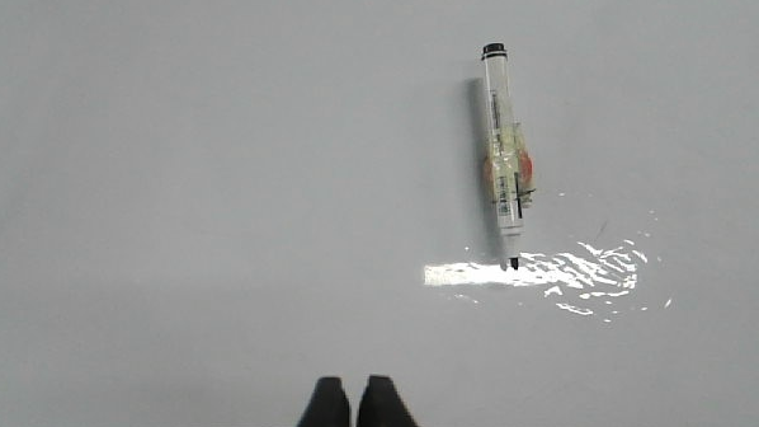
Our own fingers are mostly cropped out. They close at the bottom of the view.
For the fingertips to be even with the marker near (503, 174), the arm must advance 26.6 centimeters.
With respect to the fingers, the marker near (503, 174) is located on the right.
